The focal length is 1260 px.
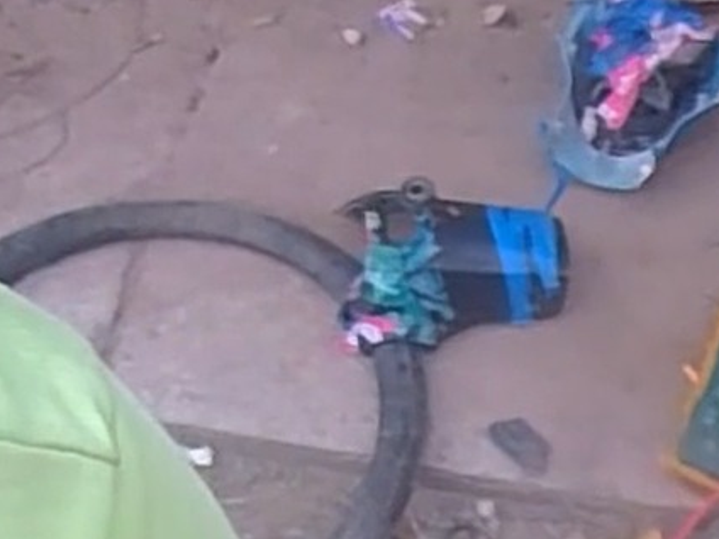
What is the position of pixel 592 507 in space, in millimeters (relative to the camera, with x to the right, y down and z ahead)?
(192, 195, 1027)

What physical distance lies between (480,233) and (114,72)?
0.472 meters

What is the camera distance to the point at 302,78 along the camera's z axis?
4.429 feet

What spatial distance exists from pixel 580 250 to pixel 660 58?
0.217 meters

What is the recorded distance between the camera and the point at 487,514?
3.431ft

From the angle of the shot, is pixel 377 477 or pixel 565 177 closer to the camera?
pixel 377 477

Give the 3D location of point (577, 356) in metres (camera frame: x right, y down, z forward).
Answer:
(0.194, 0.077, 1.107)

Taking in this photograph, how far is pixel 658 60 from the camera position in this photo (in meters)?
1.226

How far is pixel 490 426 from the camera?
1072 mm

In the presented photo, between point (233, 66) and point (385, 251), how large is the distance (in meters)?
0.378

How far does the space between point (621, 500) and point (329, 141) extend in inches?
18.98

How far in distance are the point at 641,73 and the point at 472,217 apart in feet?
0.836

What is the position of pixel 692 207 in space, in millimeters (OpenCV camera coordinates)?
(332, -61, 1229)

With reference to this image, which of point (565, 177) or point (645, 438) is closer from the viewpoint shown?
point (645, 438)

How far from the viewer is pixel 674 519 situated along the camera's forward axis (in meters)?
1.008

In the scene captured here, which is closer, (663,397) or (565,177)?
(663,397)

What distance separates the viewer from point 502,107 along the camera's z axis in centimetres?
131.5

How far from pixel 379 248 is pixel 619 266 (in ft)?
0.786

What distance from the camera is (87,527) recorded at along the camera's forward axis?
0.709 feet

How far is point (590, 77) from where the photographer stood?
1247mm

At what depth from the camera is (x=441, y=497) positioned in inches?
41.55
